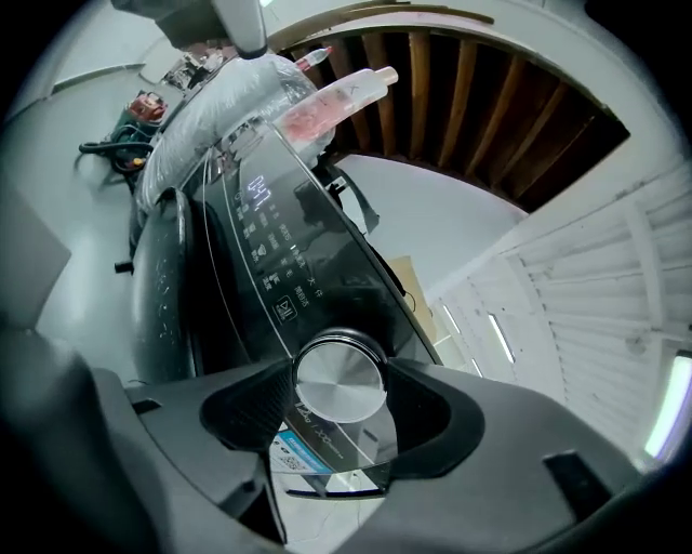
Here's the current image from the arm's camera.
**Question:** The round silver dial at 337,379 or point 477,305: which one is nearer the camera?
**Answer:** I'd say the round silver dial at 337,379.

**Question:** Point 344,293 or point 341,373: which one is nearer the camera?
**Answer:** I'd say point 341,373.

**Question:** Point 388,188 — depth?
**Answer:** Roughly 1.49 m from the viewpoint.

**Question:** Report the depth value at point 387,147.
**Answer:** It's 1.33 m away.

**Question:** Need depth of point 389,192 from the camera.
**Answer:** Around 1.48 m.

